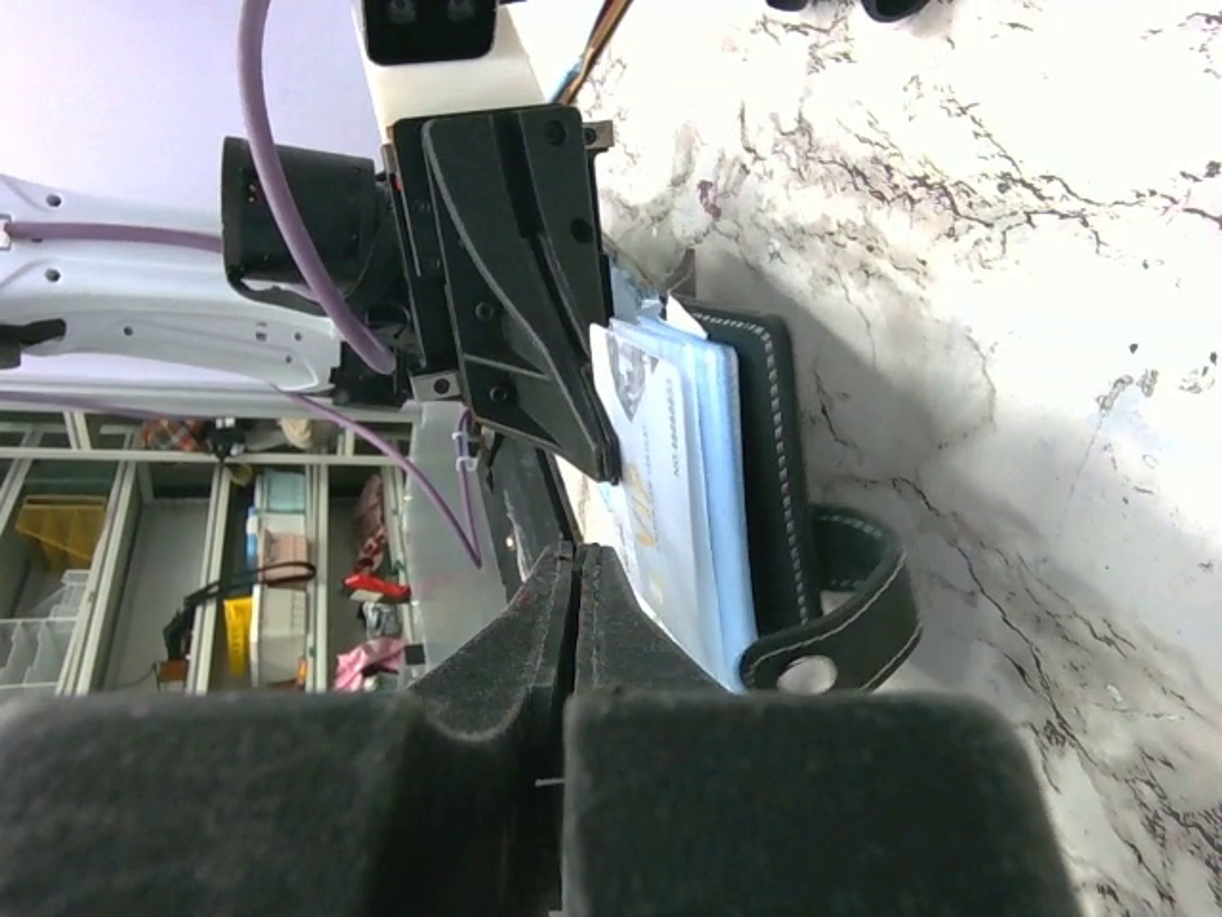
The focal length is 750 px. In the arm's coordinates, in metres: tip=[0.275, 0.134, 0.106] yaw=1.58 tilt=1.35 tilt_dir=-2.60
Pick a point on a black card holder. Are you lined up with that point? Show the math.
Black card holder: pixel (808, 549)
Where the gripper would land if it went straight down: (773, 559)
Offset right in the image ≈ 0.008 m
Offset up in the image ≈ 0.002 m
Image right, in the arm's axes = (cos(yaw), sin(yaw)) = (cos(1.58), sin(1.58)) = (-0.009, 1.000)
Image up, in the arm's axes = (-sin(yaw), cos(yaw)) = (-1.000, -0.009)
Move = offset right × image right + offset up × image up = 0.008 × (-0.009, 1.000) + 0.002 × (-1.000, -0.009) = (-0.002, 0.008) m
Goal = tip + move = (0.275, 0.134) + (-0.002, 0.008) = (0.273, 0.142) m
Distance to move = √((-0.002)² + 0.008²) = 0.008 m
Lined up (within 0.02 m)? 0.008 < 0.02, so yes
